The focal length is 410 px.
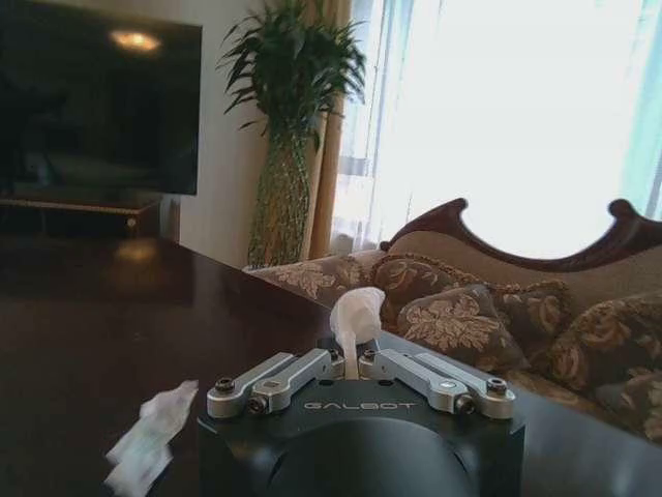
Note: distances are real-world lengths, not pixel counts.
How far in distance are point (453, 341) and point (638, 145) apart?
1.355 meters

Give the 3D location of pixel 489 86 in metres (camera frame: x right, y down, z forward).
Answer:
(0.870, -0.875, 2.130)

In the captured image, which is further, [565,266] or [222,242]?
[222,242]

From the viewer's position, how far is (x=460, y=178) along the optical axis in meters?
2.283

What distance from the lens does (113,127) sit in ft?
7.256

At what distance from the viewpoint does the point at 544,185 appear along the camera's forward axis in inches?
79.20

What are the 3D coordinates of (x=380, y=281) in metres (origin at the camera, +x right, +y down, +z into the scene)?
(0.218, 0.119, 1.627)

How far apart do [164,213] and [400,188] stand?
1.523 m

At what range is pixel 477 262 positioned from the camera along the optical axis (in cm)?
161.1

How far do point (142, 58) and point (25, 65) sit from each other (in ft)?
1.803

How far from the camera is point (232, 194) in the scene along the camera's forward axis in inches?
115.79

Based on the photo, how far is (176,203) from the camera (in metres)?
2.644

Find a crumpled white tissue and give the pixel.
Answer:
(357, 314)

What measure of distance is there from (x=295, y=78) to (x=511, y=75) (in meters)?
1.107

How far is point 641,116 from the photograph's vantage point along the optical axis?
1.749 metres

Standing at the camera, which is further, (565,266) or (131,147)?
(131,147)

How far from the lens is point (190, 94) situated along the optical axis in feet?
7.499
